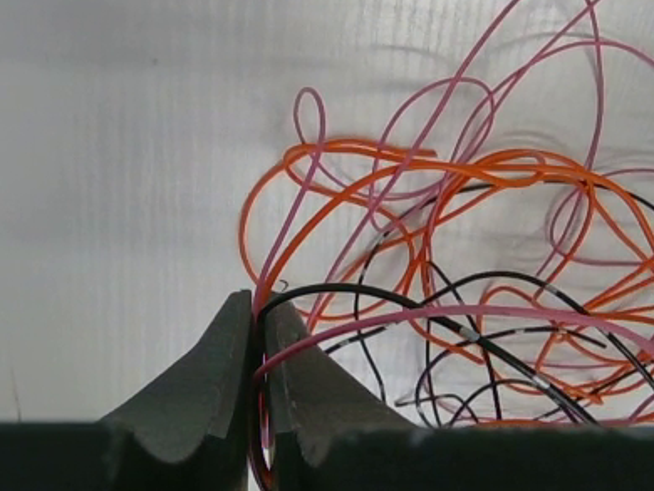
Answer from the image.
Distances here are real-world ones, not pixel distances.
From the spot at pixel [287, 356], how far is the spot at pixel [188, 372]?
16 millimetres

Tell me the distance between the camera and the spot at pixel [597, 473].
33 millimetres

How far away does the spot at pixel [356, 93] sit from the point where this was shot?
213 millimetres

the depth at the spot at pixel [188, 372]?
95 millimetres

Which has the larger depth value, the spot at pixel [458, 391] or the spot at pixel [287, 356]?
the spot at pixel [458, 391]

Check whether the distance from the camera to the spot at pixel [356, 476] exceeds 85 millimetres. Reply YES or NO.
NO

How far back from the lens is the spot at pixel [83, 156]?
214 millimetres

